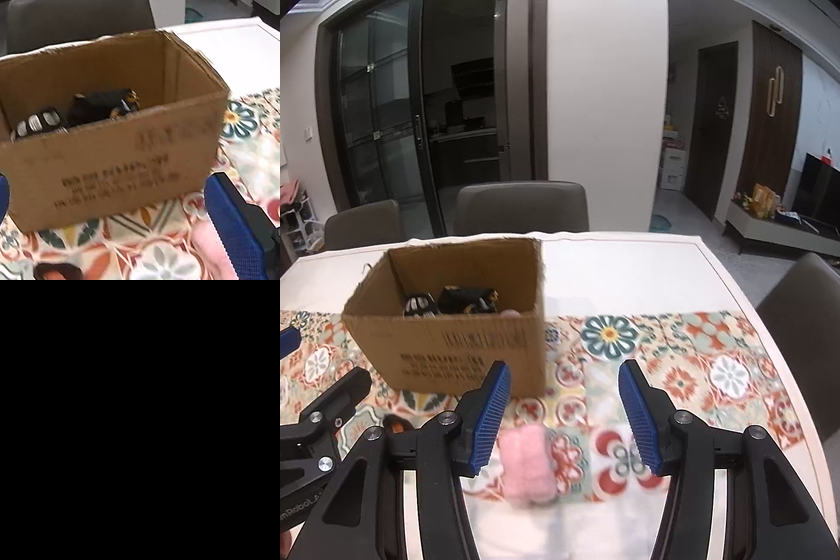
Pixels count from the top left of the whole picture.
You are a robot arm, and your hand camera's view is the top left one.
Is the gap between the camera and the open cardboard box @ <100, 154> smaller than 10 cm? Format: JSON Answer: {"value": false}
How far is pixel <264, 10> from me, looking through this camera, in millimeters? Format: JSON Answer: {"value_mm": 2261}
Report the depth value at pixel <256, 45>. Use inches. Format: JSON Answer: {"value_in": 24.4}
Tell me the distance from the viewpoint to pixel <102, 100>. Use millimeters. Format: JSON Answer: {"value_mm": 329}
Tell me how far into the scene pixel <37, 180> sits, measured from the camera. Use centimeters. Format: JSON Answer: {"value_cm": 24.3}
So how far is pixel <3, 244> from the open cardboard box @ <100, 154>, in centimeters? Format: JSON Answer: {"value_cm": 18.1}
